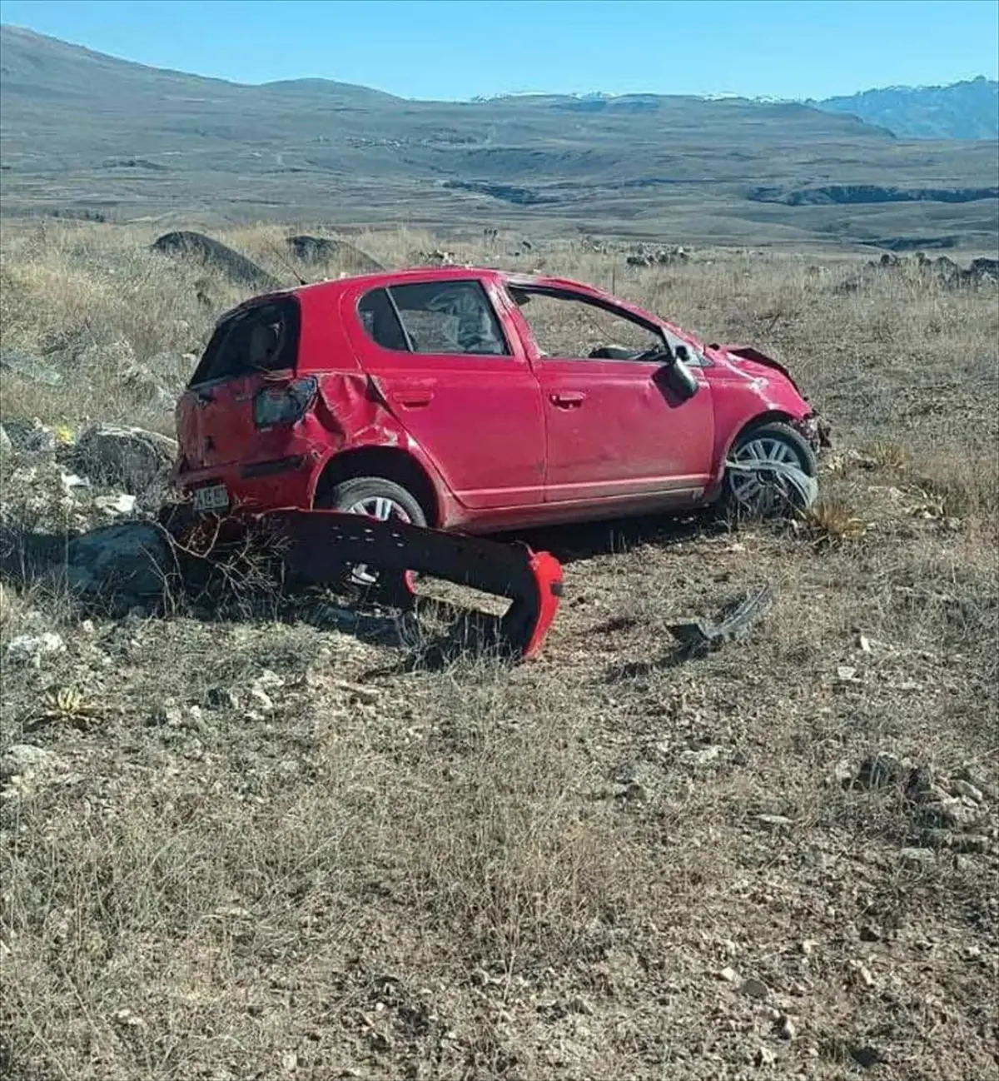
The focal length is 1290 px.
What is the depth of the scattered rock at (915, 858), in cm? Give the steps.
Edge pixels: (899, 856), (936, 859)
True size ≈ 11.5 cm
Size in the image = √((936 - 899)² + (859 - 856)²) = 37 px
Distance = focal length × true size / size in the image = 1290 × 11.5 / 37 = 400.9 cm
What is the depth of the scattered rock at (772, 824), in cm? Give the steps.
Edge pixels: (756, 820), (792, 825)
True size ≈ 12.0 cm
Size in the image = √((792 - 756)² + (825 - 820)²) = 36 px
Distance = focal length × true size / size in the image = 1290 × 12.0 / 36 = 430.0 cm
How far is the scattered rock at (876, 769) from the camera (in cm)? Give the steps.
Edge pixels: (853, 783), (905, 768)
True size ≈ 18.6 cm
Size in the image = √((905 - 853)² + (783 - 768)²) = 54 px
Distance = focal length × true size / size in the image = 1290 × 18.6 / 54 = 444.3 cm
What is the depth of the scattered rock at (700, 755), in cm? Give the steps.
Edge pixels: (678, 758), (722, 751)
True size ≈ 16.2 cm
Size in the image = √((722 - 678)² + (758 - 751)²) = 45 px
Distance = focal length × true size / size in the image = 1290 × 16.2 / 45 = 464.4 cm
